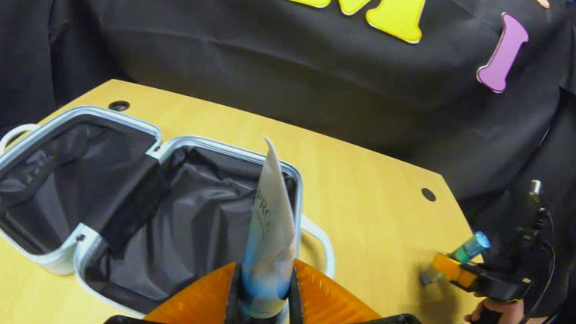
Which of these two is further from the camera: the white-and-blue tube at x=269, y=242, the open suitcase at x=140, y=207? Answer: the open suitcase
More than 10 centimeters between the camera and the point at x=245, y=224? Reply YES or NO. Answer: YES
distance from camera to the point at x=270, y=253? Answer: 9.3 centimeters
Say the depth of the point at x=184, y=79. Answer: 55.9 centimeters
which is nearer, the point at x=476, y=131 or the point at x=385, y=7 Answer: the point at x=385, y=7
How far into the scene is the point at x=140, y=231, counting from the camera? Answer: 25.8 centimeters
